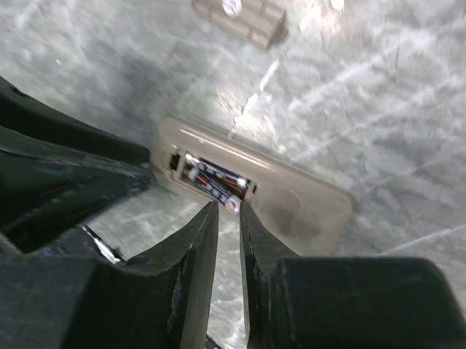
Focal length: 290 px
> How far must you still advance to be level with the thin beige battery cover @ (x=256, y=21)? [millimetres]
91 mm
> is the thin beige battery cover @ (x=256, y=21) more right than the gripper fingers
Yes
